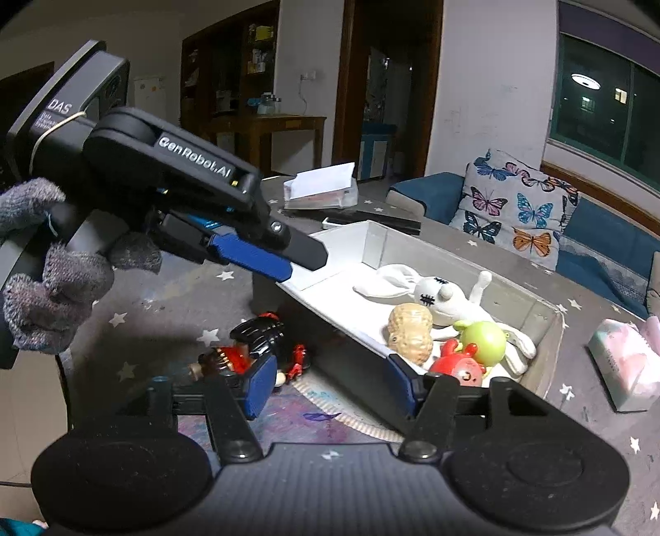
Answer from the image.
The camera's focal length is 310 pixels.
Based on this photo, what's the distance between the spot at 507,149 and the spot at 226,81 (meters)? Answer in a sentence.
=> A straight line from the spot at 507,149 to the spot at 226,81 would be 3.62 m long.
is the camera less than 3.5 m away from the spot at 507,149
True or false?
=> true
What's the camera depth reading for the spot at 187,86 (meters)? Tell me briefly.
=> The depth of the spot at 187,86 is 3.45 m.
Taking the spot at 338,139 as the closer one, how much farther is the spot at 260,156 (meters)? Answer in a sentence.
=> From the camera, the spot at 260,156 is more distant than the spot at 338,139 by 0.45 m.
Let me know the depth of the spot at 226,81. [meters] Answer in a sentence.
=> The spot at 226,81 appears at a camera distance of 3.33 m.
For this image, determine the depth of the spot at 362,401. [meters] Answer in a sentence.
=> The spot at 362,401 appears at a camera distance of 0.24 m.
